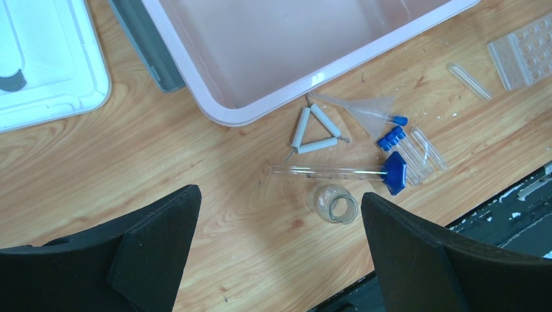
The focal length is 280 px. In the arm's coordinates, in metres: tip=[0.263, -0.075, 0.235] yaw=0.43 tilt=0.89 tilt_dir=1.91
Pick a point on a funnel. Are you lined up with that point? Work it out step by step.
Funnel: at (370, 110)
Where the gripper would land if it went straight down: (262, 175)
Offset right in the picture ≈ 0.138 m
Offset up in the picture ≈ 0.087 m
Picture right, in the arm's axes = (cos(yaw), sin(yaw)) = (cos(0.43), sin(0.43)) = (0.909, 0.417)
Picture up, in the arm's axes = (-sin(yaw), cos(yaw)) = (-0.417, 0.909)
Move = offset right × picture right + offset up × picture up = 0.138 × (0.909, 0.417) + 0.087 × (-0.417, 0.909) = (0.089, 0.137) m
Goal = tip + move = (0.263, -0.075) + (0.089, 0.137) = (0.352, 0.062) m
Length of the move = √(0.089² + 0.137²) = 0.163 m
Lined up (within 0.02 m)? 0.163 ≥ 0.02, so no
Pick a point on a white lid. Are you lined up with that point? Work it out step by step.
White lid: at (49, 40)
Where the gripper would land if it went straight down: (262, 175)
Offset right in the picture ≈ -0.259 m
Offset up in the picture ≈ 0.156 m
Picture right, in the arm's axes = (cos(yaw), sin(yaw)) = (cos(0.43), sin(0.43)) = (0.909, 0.417)
Picture up, in the arm's axes = (-sin(yaw), cos(yaw)) = (-0.417, 0.909)
Move = offset right × picture right + offset up × picture up = -0.259 × (0.909, 0.417) + 0.156 × (-0.417, 0.909) = (-0.300, 0.034) m
Goal = tip + move = (0.263, -0.075) + (-0.300, 0.034) = (-0.037, -0.041) m
Length of the move = √((-0.300)² + 0.034²) = 0.302 m
Lined up (within 0.02 m)? 0.302 ≥ 0.02, so no
